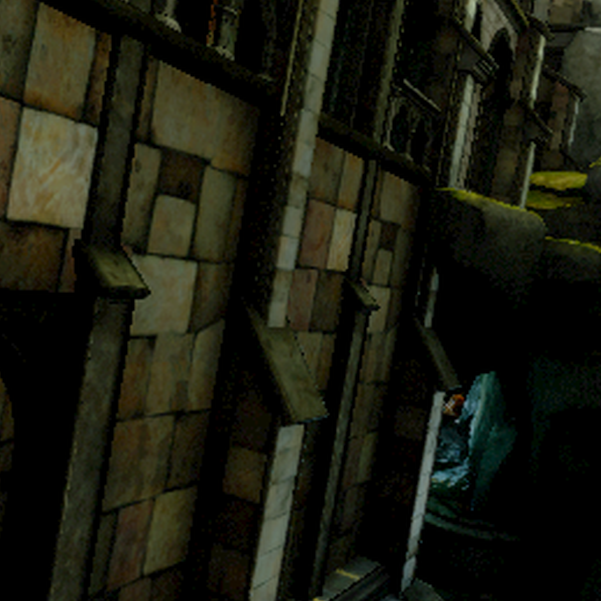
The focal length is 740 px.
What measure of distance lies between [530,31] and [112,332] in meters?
16.8

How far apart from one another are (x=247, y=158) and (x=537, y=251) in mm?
8720

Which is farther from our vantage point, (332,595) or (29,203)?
(332,595)

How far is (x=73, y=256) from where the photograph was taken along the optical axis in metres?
7.90

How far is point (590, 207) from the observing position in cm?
2085

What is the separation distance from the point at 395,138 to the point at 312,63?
41.1 ft

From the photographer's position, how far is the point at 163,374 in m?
9.43

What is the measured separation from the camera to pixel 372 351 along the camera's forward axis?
577 inches

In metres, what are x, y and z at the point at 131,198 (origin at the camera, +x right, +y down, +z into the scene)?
(-1.81, -1.13, 8.45)

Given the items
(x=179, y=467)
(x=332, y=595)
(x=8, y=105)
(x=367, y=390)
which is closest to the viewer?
(x=8, y=105)

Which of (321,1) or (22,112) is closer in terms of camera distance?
(22,112)

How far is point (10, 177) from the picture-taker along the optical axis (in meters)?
7.16

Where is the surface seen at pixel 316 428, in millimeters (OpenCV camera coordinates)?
(350, 2240, 13175)

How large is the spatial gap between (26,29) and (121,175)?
1.73 m

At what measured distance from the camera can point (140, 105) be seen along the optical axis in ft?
27.1

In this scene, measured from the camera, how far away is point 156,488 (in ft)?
31.8

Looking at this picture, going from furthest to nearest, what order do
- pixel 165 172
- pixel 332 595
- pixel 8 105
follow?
pixel 332 595 → pixel 165 172 → pixel 8 105

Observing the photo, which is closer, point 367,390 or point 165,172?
point 165,172

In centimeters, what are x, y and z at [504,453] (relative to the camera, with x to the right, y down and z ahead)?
(595, 439, 2084)

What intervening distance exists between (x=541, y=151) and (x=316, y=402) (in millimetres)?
21749

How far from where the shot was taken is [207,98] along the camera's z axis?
30.3 ft

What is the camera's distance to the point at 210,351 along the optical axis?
33.3 ft

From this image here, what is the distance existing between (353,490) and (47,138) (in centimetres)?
998
